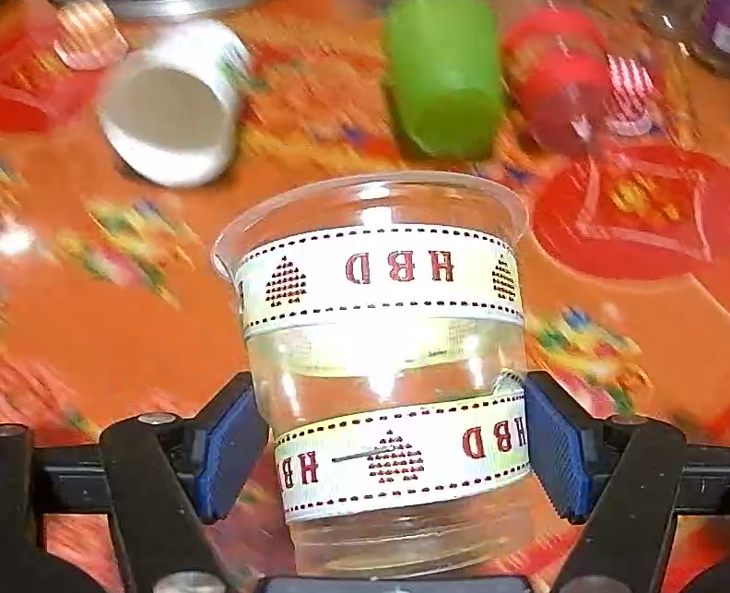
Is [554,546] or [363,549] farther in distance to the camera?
[554,546]

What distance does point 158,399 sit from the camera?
274 mm

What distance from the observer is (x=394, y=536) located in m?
0.12

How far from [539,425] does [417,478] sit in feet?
0.09

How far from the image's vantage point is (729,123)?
43.9cm

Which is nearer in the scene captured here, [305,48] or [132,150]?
[132,150]

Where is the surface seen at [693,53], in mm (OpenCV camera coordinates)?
(275, -198, 501)

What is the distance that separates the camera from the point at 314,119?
1.315 ft

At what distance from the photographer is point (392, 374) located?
12.3cm

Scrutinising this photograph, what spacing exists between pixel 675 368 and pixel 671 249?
82 millimetres

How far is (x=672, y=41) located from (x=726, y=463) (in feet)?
1.73

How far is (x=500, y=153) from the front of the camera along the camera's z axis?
39.1 centimetres

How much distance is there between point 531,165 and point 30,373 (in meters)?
0.29

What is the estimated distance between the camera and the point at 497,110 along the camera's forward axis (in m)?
0.35

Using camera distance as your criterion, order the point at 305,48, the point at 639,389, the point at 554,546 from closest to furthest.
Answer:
the point at 554,546, the point at 639,389, the point at 305,48

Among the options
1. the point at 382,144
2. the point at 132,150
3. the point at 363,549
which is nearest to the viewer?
the point at 363,549

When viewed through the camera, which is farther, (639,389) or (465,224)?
(639,389)

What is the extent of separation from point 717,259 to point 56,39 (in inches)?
18.66

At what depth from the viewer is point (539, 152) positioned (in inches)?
15.57

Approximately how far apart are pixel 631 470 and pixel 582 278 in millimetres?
258

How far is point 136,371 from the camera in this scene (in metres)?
0.28

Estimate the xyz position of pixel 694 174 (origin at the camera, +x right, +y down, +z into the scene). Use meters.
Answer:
(0.209, -0.074, 0.395)

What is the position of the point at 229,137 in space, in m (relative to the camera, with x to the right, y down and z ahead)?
(-0.068, -0.078, 0.332)
